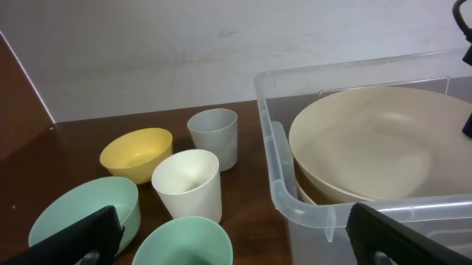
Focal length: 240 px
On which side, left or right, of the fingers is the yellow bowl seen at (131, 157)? Left.
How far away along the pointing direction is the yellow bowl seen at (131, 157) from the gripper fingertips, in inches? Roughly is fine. 12 inches.
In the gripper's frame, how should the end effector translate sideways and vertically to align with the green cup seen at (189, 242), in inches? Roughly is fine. 2 inches left, 4 inches down.
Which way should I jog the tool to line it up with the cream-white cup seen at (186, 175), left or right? Left.
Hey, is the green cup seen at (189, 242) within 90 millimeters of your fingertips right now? No.
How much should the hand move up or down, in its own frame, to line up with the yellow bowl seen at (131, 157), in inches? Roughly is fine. 6 inches down.
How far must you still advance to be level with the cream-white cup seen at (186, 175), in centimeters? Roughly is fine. 18 centimeters.
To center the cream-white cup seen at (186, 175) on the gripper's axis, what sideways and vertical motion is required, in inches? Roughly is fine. 3 inches left, 4 inches down.
